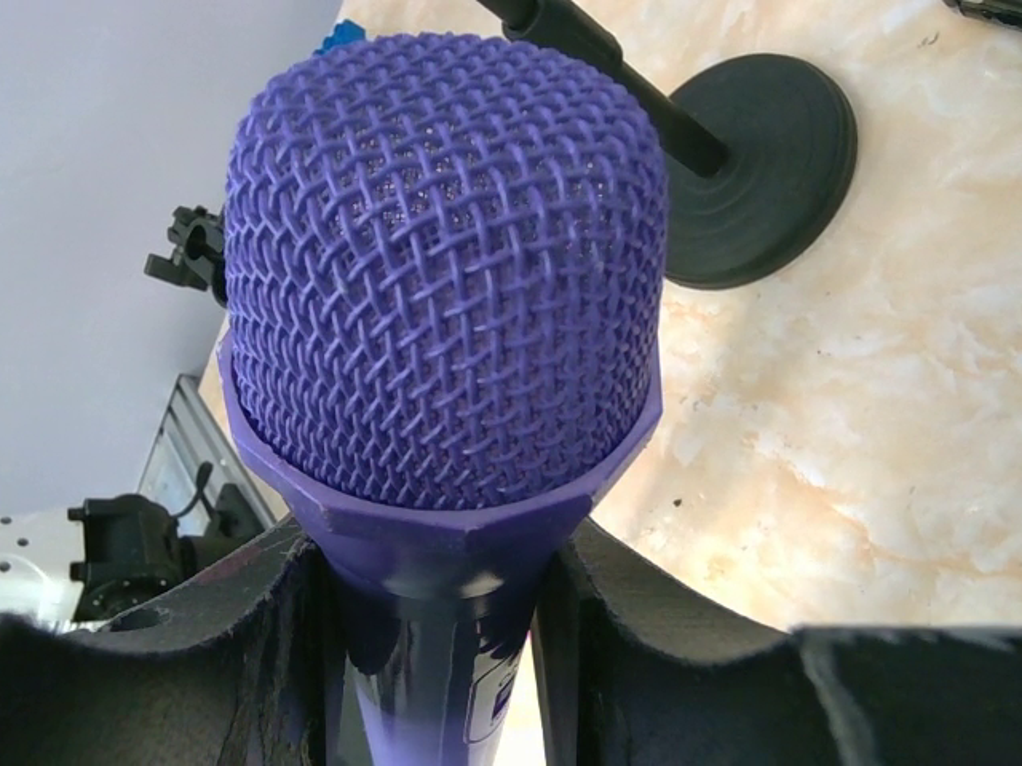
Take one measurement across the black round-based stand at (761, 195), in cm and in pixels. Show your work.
True size ≈ 10.3 cm
Edge pixels: (760, 276), (763, 54)
Size in pixels = sqrt((763 - 760)^2 + (276 - 54)^2) = 222 px
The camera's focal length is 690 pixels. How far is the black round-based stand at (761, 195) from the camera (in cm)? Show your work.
Depth = focal length * true size / size in pixels = 690 * 10.3 / 222 = 32.0 cm
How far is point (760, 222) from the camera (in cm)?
30.0
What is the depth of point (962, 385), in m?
0.25
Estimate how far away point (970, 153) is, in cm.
25.7
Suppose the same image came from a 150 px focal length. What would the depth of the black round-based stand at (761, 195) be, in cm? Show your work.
Depth = focal length * true size / size in pixels = 150 * 10.3 / 222 = 7.0 cm
